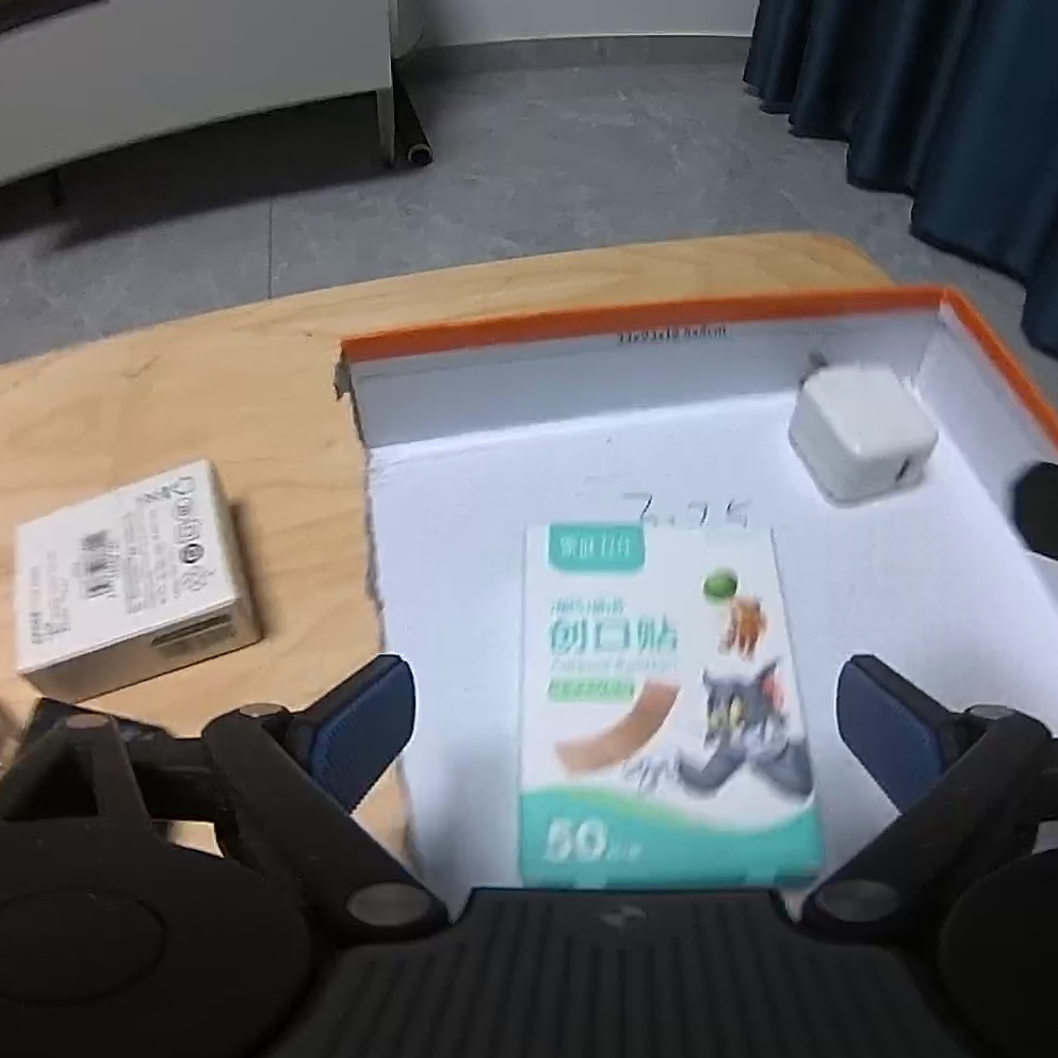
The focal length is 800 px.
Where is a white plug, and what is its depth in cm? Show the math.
Pixel: (865, 438)
Endpoints: (820, 369), (899, 488)
Span in the image = √((899 − 820)² + (488 − 369)²) = 143 px
Real span ≈ 4.9 cm
Depth = focal length × real span / span in the image = 800 × 4.9 / 143 = 27.4 cm
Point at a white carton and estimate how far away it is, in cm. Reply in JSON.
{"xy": [131, 587], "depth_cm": 19.6}
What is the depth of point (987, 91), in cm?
94.6
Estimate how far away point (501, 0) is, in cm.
132.1
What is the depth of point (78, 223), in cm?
101.0
